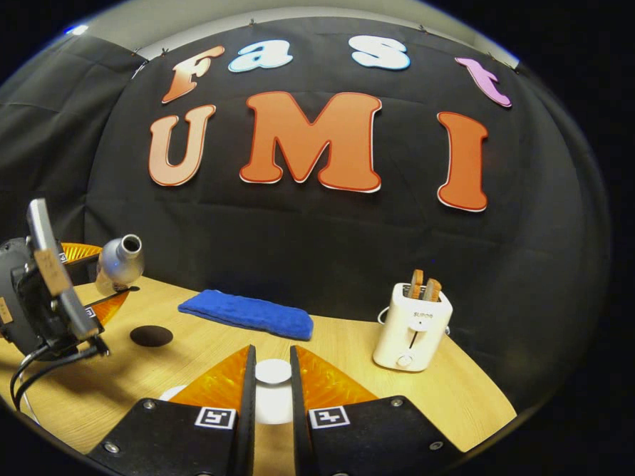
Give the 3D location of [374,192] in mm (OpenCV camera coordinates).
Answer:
(141, -125, 532)

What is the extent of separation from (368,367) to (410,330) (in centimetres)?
12.6

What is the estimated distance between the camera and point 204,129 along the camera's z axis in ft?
1.876

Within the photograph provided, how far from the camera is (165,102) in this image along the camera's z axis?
1.896 feet

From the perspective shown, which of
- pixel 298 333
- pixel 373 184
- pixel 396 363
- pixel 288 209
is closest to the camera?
pixel 396 363

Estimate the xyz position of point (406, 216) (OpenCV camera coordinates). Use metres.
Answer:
(0.222, -0.061, 0.530)

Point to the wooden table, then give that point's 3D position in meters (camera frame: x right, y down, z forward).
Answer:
(353,348), at (0.094, 0.279, 0.456)

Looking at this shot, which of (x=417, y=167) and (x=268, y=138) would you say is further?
(x=268, y=138)

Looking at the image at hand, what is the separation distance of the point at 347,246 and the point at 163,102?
0.898 meters

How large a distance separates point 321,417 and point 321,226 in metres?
0.520

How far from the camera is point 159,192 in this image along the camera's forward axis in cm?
62.1

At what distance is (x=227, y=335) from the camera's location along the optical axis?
43.4 cm

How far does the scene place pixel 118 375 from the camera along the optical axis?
7.29 inches

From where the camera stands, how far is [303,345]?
45.1 cm

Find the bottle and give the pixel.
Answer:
[120, 259]

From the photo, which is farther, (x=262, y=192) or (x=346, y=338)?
(x=262, y=192)

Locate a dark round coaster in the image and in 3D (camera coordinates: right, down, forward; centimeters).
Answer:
[152,335], at (-33.4, 23.5, 33.8)

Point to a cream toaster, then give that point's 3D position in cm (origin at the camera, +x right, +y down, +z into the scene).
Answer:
(412, 327), at (17.1, 16.7, 34.1)

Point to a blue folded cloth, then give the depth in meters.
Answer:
(244, 314), 0.515 meters

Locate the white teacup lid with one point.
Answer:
(274, 373)

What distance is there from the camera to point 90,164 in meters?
0.588

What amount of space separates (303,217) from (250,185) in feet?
0.574

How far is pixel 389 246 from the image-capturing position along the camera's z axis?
55.2 cm
